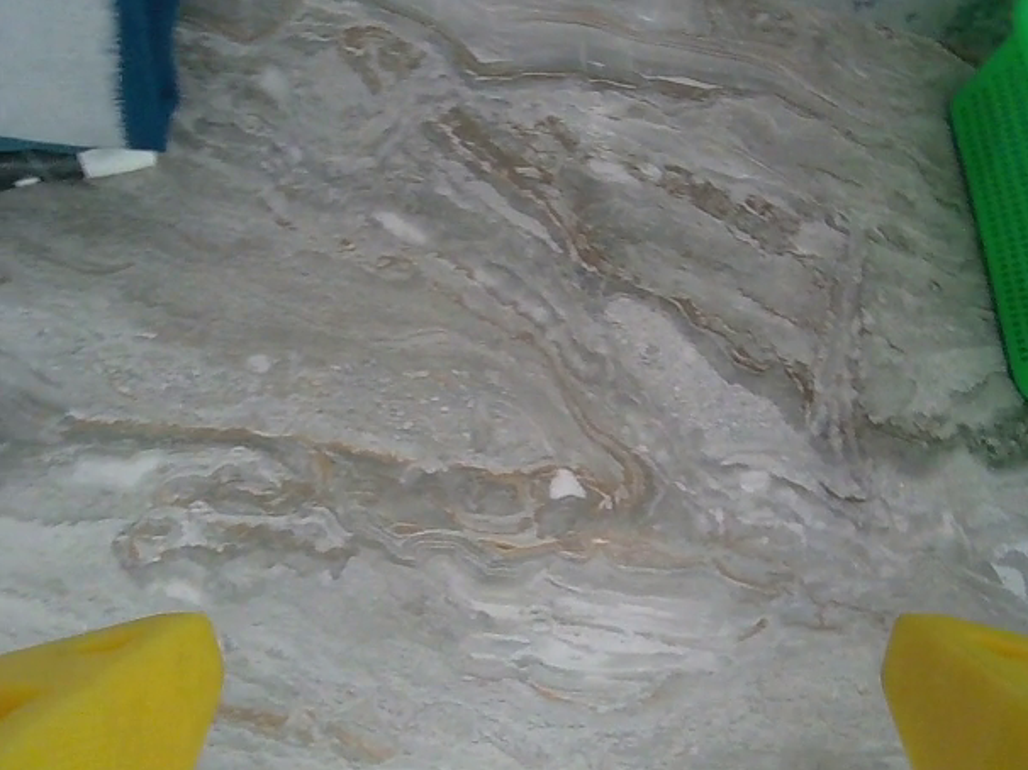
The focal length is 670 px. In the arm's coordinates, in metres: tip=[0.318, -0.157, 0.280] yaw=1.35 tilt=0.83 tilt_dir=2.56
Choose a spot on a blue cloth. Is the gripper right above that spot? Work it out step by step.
Blue cloth: at (82, 61)
Spot straight below the gripper: (358, 626)
Offset right in the picture ~ -0.132 m
Offset up in the picture ~ 0.207 m
Picture right, in the arm's axes = (cos(yaw), sin(yaw)) = (cos(1.35), sin(1.35)) = (0.219, 0.976)
Picture up, in the arm's axes = (-sin(yaw), cos(yaw)) = (-0.976, 0.219)
Move = offset right * picture right + offset up * picture up = -0.132 * (0.219, 0.976) + 0.207 * (-0.976, 0.219) = (-0.231, -0.083) m
Goal = tip + move = (0.318, -0.157) + (-0.231, -0.083) = (0.087, -0.240) m
Length of the move = sqrt((-0.231)**2 + (-0.083)**2) = 0.245 m
Lined up (within 0.02 m)? 0.245 >= 0.02, so no
